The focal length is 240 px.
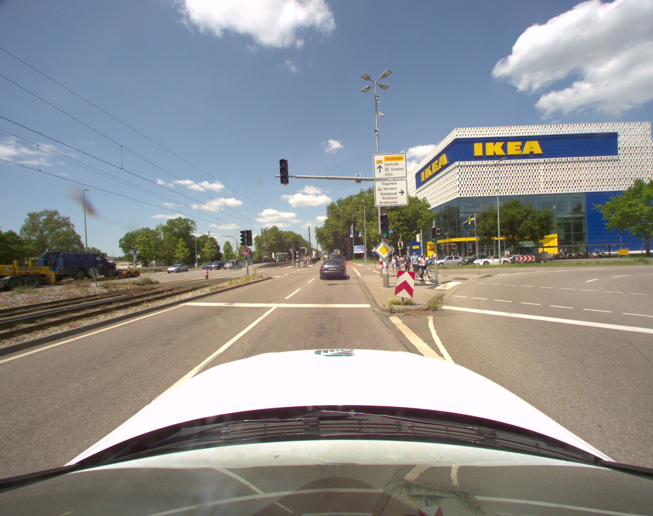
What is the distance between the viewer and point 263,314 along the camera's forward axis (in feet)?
21.6

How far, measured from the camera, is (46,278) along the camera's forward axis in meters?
22.1

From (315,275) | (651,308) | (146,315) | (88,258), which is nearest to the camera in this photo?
(146,315)

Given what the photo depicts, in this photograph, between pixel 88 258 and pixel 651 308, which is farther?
pixel 88 258

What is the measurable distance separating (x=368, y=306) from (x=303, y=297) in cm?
303

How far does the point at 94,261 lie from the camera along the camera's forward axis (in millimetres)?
27145

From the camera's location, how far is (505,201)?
1804 inches

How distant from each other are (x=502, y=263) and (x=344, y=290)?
25952 mm

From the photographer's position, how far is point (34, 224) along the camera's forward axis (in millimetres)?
52369

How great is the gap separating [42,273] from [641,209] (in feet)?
270

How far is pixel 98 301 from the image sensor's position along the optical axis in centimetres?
1030

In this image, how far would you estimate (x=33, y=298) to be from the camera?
461 inches

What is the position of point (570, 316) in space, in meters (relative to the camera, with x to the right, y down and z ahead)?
(6.03, 1.49, 6.14)

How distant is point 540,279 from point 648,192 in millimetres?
52050

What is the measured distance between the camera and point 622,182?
6094 cm

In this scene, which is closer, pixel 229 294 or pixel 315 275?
pixel 229 294

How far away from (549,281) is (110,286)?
88.5ft

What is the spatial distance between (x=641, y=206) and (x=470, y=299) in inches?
2367

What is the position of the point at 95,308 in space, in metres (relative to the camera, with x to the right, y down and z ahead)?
(-9.03, 1.98, 9.36)

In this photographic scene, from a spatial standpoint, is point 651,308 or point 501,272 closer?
point 651,308

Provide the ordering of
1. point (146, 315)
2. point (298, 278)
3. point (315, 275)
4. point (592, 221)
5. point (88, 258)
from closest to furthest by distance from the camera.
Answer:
1. point (146, 315)
2. point (298, 278)
3. point (315, 275)
4. point (88, 258)
5. point (592, 221)

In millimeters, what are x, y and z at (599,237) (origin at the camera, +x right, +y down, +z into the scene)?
(67173, -4580, 61035)

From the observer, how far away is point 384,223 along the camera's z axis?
51.6 metres
